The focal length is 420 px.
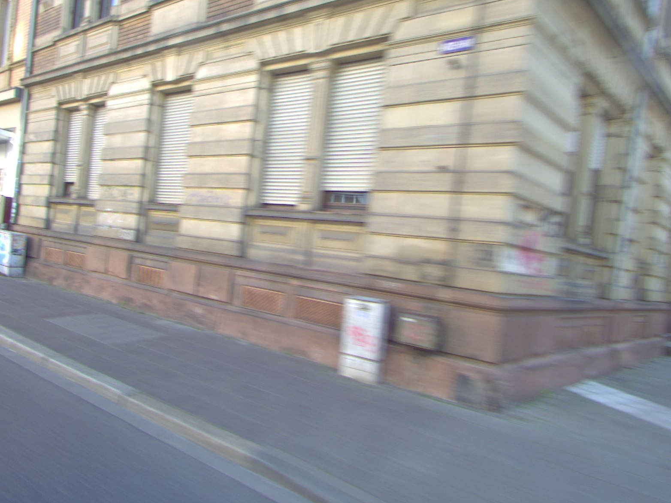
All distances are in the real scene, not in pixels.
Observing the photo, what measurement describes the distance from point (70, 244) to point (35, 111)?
389cm

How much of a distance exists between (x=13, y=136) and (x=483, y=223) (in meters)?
12.1

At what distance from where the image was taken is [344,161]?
19.7ft

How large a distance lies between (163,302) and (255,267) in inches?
83.7

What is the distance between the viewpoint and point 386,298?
517 cm

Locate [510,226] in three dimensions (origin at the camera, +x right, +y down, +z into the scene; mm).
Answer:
(1862, -259, 4645)

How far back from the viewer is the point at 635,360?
8.02m

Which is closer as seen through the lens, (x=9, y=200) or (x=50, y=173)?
(x=50, y=173)

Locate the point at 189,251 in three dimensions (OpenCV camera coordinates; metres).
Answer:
(-2.50, 0.00, 7.12)

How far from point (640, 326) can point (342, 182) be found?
22.9 feet

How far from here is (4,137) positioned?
35.0 feet

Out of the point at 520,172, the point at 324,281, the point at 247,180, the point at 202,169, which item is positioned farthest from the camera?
the point at 202,169

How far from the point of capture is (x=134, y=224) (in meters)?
8.01

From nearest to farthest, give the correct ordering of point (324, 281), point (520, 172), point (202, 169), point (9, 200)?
1. point (520, 172)
2. point (324, 281)
3. point (202, 169)
4. point (9, 200)

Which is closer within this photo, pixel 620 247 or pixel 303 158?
pixel 303 158

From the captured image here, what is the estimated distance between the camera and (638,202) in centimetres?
784

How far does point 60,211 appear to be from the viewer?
9.75 meters

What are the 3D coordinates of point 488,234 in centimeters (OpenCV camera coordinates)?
(164, -18, 469)

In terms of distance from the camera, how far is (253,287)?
6.29 meters

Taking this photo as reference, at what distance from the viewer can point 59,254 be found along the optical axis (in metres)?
9.44

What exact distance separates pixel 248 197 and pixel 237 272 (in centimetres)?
115

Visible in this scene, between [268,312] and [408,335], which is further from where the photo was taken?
[268,312]

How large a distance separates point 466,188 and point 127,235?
6.39m
